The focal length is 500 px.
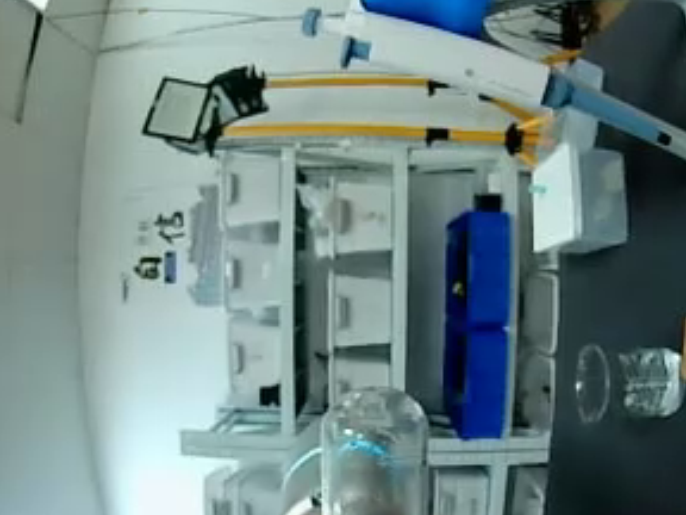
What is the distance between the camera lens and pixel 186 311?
95.28 inches

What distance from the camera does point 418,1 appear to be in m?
0.253

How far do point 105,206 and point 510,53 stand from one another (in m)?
2.611

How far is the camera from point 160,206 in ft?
8.062

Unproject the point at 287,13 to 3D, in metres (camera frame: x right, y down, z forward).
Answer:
(-0.309, -1.318, 2.460)

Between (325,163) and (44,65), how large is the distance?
1529 millimetres

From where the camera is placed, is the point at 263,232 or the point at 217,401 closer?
the point at 263,232

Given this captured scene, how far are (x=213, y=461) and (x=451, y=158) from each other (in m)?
1.887

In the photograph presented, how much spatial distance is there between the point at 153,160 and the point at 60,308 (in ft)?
2.932

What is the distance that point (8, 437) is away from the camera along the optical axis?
1.788 m

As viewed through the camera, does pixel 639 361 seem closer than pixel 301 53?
Yes

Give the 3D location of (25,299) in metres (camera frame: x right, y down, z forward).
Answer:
(-1.497, 0.125, 2.025)

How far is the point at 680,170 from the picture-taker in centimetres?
35.8

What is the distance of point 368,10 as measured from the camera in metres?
0.274

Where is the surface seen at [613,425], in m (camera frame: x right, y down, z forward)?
(0.292, 0.172, 0.463)

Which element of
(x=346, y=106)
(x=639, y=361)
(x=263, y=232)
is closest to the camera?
(x=639, y=361)

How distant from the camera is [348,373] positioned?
1852mm

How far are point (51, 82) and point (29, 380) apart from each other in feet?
4.808

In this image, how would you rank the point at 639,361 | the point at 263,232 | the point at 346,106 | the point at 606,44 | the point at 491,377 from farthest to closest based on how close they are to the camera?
1. the point at 346,106
2. the point at 263,232
3. the point at 491,377
4. the point at 606,44
5. the point at 639,361

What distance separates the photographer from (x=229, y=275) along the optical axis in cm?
190.8

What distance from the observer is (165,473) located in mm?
2396

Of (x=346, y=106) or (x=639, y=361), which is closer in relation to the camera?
(x=639, y=361)

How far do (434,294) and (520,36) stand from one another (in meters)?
1.420
